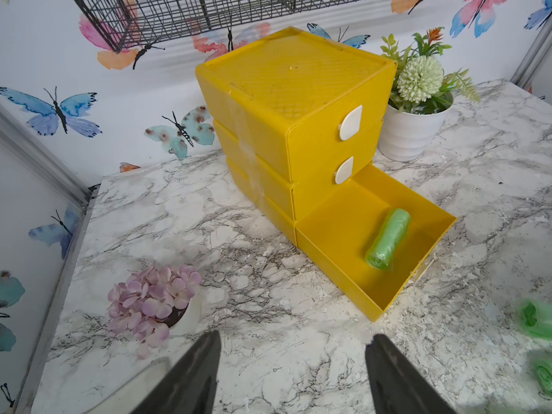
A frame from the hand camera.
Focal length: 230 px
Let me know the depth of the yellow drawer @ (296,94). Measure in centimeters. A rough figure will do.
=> 26 centimetres
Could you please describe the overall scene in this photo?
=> A yellow set of drawers stands on a tabletop with its bottom drawer pulled open, showing a green cylindrical object inside. Potted flowers sit nearby, with a black wire basket at the top and more green objects at the right edge. Two dark gripper fingers reach in from the bottom of the view.
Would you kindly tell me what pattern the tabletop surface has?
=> White marble with grey veins
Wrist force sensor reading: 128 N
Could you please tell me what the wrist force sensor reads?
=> 128 N
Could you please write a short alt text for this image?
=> A robot gripper faces a small yellow drawer unit with an open drawer on a table decorated with potted flowers.
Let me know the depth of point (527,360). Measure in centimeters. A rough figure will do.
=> 27 centimetres
